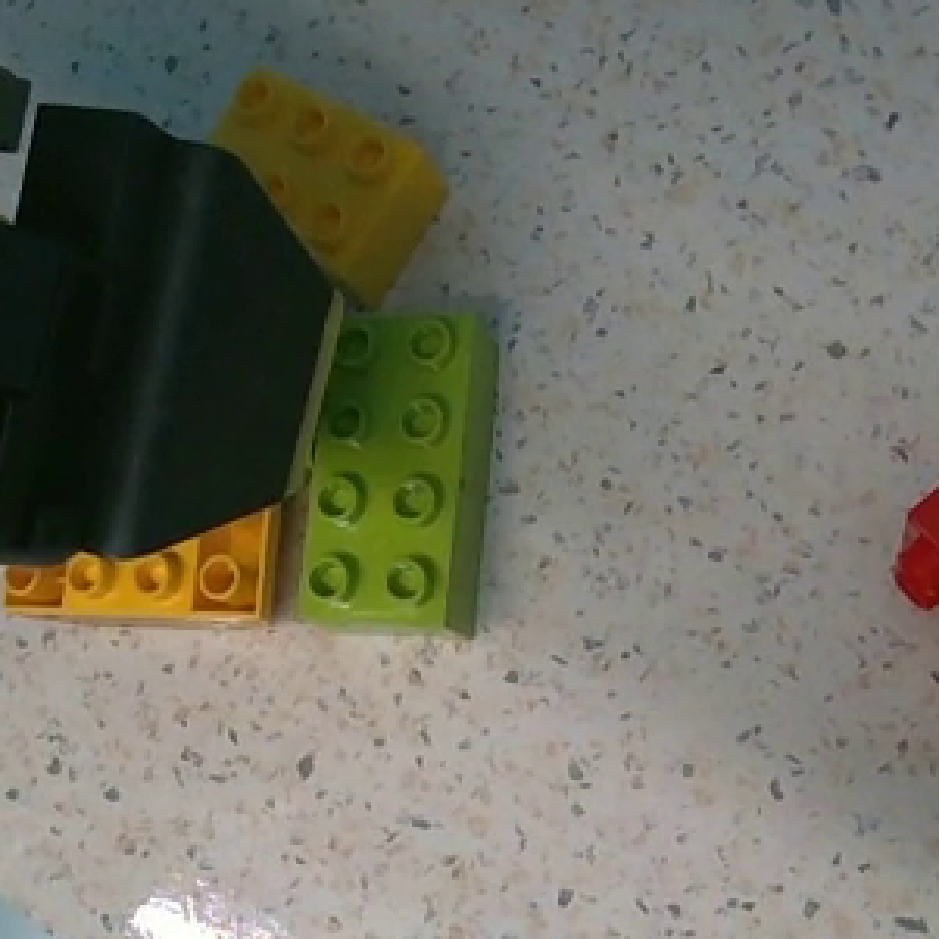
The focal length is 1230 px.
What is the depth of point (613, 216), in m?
0.257
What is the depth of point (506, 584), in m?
0.253
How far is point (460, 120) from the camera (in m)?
0.271
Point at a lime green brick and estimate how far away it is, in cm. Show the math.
Pixel: (403, 422)
Endpoints: (386, 630), (412, 316)
Apparent size = √((412 - 386)² + (630 - 316)²) = 315 px
Actual size ≈ 6.3 cm
Depth = focal length × actual size / apparent size = 1230 × 6.3 / 315 = 24.6 cm
